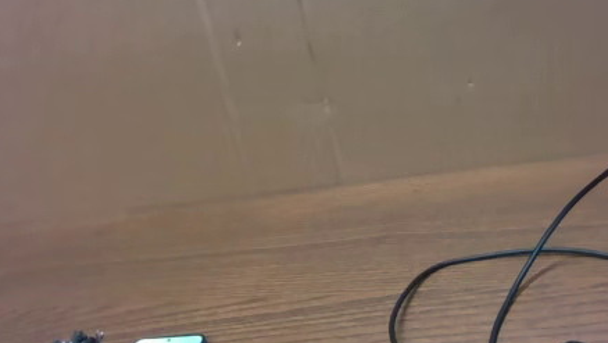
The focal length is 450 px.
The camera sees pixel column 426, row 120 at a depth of 59 centimetres.
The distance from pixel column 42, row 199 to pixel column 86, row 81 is 26 centimetres.
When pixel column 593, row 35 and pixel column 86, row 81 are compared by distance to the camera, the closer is pixel column 593, row 35.
